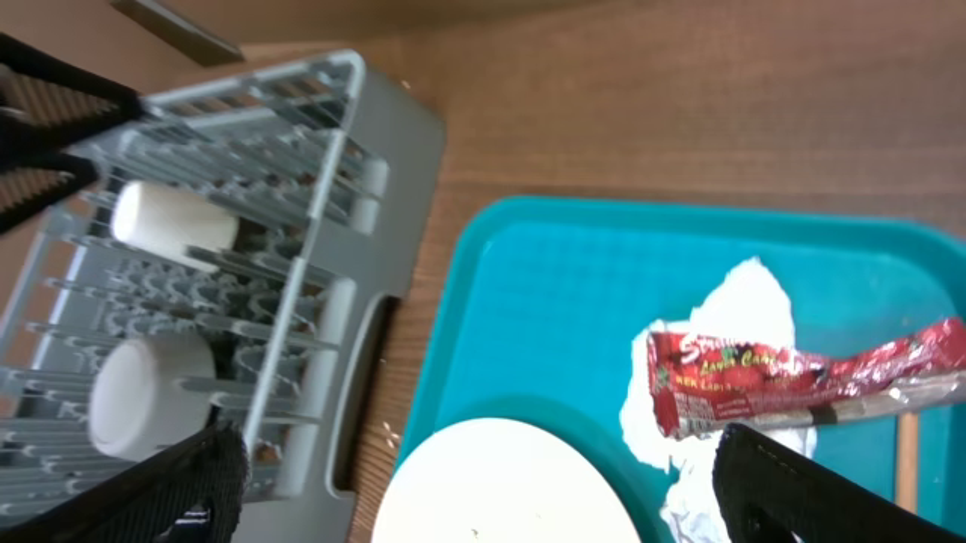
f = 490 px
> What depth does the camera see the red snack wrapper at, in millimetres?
about 232 mm
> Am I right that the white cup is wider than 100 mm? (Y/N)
N
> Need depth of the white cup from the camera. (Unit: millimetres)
about 426 mm
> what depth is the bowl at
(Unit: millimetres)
about 382 mm
